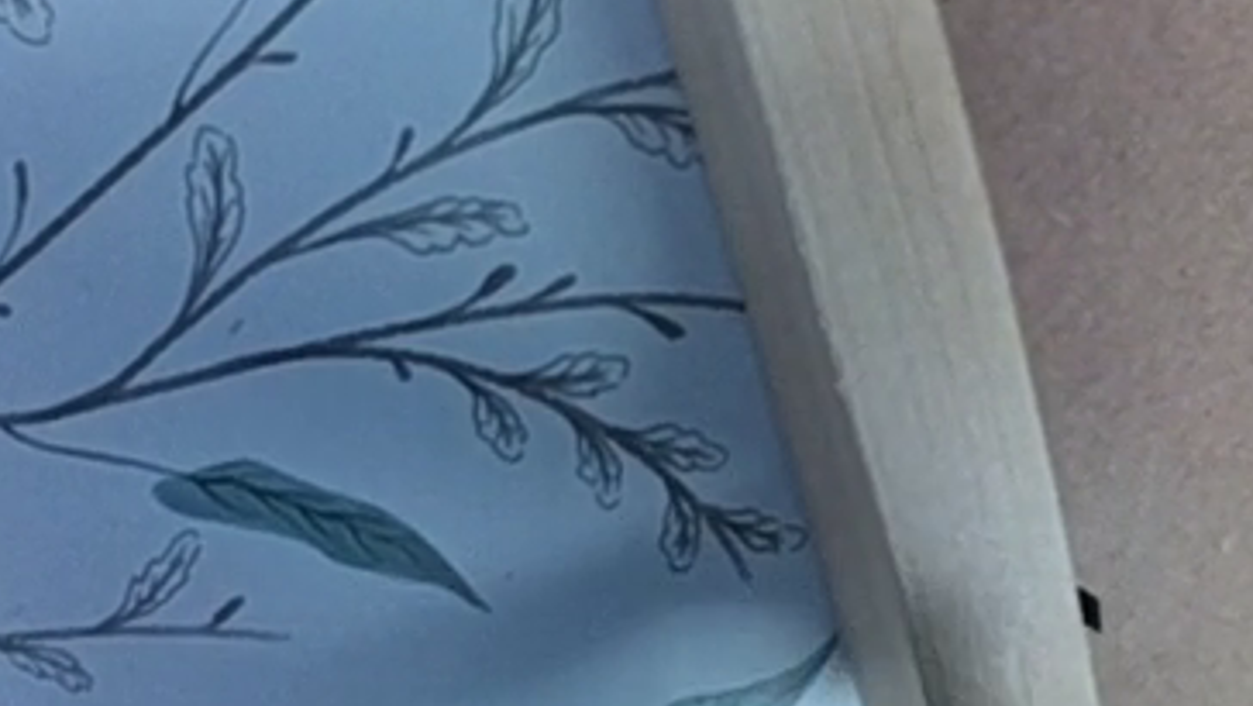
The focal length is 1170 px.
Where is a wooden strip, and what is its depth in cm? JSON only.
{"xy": [800, 105], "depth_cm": 10.3}
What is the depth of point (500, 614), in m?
0.117
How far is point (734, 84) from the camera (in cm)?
10.6
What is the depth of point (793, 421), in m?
0.120
